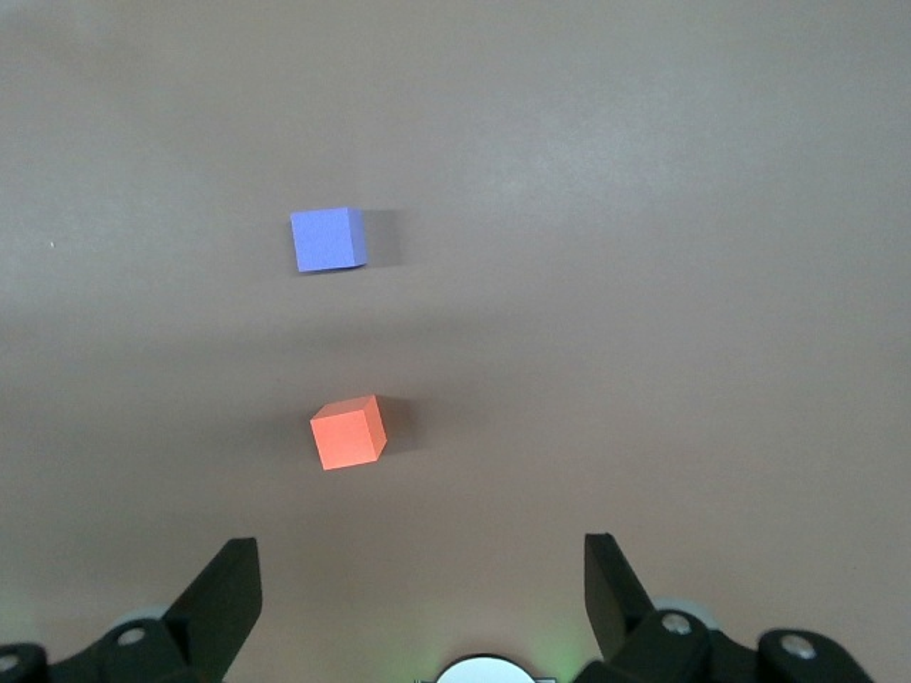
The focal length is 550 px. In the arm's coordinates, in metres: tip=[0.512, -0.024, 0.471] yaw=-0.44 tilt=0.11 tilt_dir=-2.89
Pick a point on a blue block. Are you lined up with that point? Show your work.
Blue block: at (330, 241)
Spot straight below the gripper: (480, 318)
Error right in the picture ≈ -0.150 m
Error up in the picture ≈ 0.090 m
Picture right, in the arm's axes = (cos(yaw), sin(yaw)) = (cos(-0.44), sin(-0.44)) = (0.905, -0.426)
Picture up, in the arm's axes = (-sin(yaw), cos(yaw)) = (0.426, 0.905)
Move = error right · picture right + error up · picture up = -0.150 · (0.905, -0.426) + 0.090 · (0.426, 0.905) = (-0.097, 0.145) m
Goal = tip + move = (0.512, -0.024) + (-0.097, 0.145) = (0.415, 0.121) m
Length of the move = √((-0.097)² + 0.145²) = 0.174 m
Lined up (within 0.02 m)? 0.174 ≥ 0.02, so no
